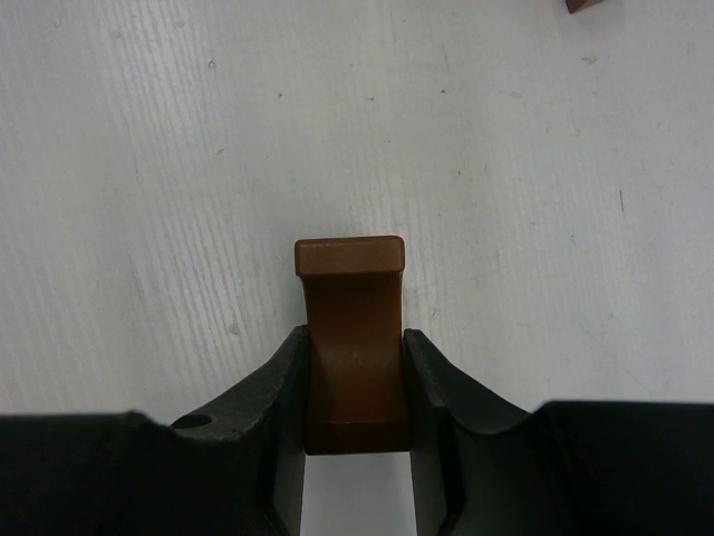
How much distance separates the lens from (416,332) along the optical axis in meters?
0.137

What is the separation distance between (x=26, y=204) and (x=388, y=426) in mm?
152

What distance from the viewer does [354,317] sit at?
129 mm

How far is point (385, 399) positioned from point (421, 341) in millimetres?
19

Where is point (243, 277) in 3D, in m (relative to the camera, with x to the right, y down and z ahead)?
(-0.048, 0.001, 0.172)

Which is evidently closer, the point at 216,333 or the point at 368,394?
the point at 368,394

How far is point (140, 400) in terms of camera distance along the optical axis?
169 millimetres

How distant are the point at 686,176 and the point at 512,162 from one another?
0.083 metres

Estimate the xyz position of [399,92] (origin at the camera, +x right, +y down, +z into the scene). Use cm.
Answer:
(1.4, -7.3, 17.5)

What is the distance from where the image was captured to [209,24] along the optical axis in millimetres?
164

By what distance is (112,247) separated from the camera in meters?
0.164

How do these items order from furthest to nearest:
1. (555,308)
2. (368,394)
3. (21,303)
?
(555,308) → (21,303) → (368,394)

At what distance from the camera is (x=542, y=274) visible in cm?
18.9

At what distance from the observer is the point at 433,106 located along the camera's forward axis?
0.178 metres

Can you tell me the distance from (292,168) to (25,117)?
9.7cm

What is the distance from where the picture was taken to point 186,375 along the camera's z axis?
17.1cm

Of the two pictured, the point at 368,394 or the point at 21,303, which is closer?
the point at 368,394

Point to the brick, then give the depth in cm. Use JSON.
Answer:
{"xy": [347, 259], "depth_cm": 12.0}
